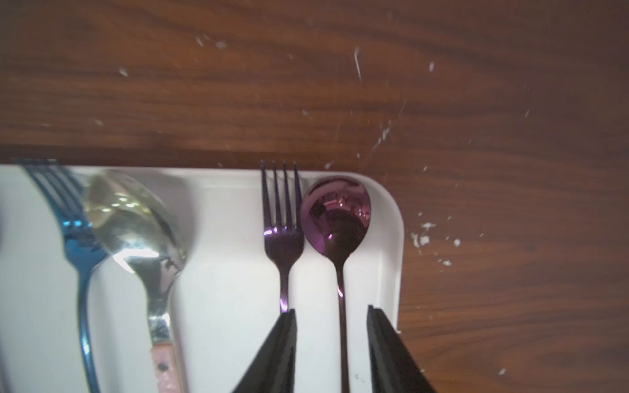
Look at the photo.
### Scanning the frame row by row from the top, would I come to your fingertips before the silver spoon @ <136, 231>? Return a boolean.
false

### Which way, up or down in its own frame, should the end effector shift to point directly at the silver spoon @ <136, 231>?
up

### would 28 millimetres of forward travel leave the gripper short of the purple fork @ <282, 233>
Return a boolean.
true

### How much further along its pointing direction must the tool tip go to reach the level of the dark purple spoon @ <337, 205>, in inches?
1.6 inches

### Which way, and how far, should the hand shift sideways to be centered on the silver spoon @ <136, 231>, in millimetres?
99 millimetres left

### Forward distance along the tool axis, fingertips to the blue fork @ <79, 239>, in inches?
1.5 inches

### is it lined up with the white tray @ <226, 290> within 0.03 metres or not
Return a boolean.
false

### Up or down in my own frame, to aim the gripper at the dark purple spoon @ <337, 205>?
up

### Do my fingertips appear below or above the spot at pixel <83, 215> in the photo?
below

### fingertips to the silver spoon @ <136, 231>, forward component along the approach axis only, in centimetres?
3.2 centimetres

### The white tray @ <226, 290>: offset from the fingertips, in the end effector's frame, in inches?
2.5 inches left, 0.9 inches down, 1.5 inches forward

